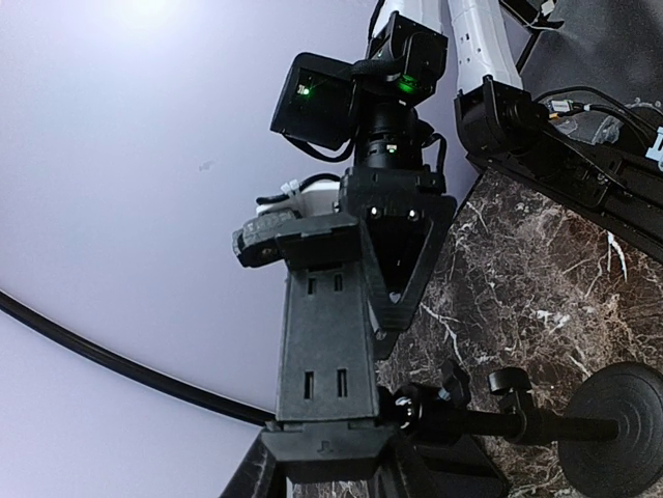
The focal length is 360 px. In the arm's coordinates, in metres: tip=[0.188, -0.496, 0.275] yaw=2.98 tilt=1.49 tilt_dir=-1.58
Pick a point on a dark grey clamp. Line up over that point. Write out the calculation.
Dark grey clamp: pixel (327, 341)
Going straight down, the gripper lands at: (637, 459)
Gap right in the image ≈ 0.017 m (as if seen from straight overhead; perspective puts the point's pixel left of the landing spot)
Gap up in the image ≈ 0.022 m
Image right, in the arm's axes = (cos(yaw), sin(yaw)) = (cos(2.98), sin(2.98)) = (-0.987, 0.161)
Image up, in the arm's axes = (-sin(yaw), cos(yaw)) = (-0.161, -0.987)
Move = gap right × image right + gap up × image up = 0.017 × (-0.987, 0.161) + 0.022 × (-0.161, -0.987) = (-0.020, -0.019) m
Goal = tip + move = (0.188, -0.496) + (-0.020, -0.019) = (0.168, -0.515) m
Length of the move = √((-0.020)² + (-0.019)²) = 0.028 m
Lined up to begin with (within 0.02 m)? 0.028 ≥ 0.02, so no
